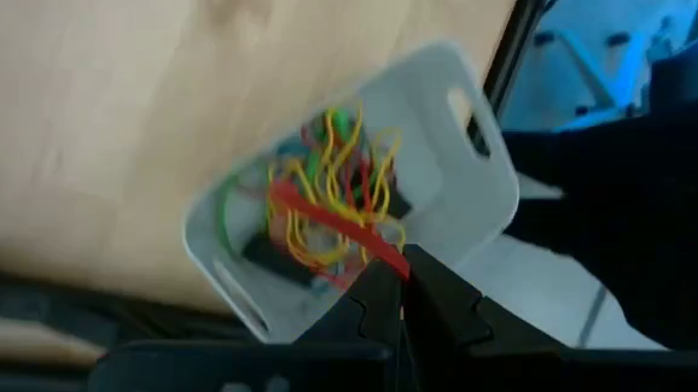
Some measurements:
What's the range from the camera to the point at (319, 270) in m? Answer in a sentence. The depth is 0.295 metres.
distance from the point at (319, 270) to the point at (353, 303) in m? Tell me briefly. ~0.229 metres
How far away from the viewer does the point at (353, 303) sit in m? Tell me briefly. Depth: 0.070 metres.
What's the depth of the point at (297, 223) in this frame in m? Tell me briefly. 0.288 metres or so.
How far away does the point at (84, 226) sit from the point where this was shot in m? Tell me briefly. 0.247 metres or so.
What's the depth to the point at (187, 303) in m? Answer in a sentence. The point at (187, 303) sits about 0.281 metres away.
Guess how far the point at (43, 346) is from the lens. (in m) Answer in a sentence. It's roughly 0.247 metres from the lens.
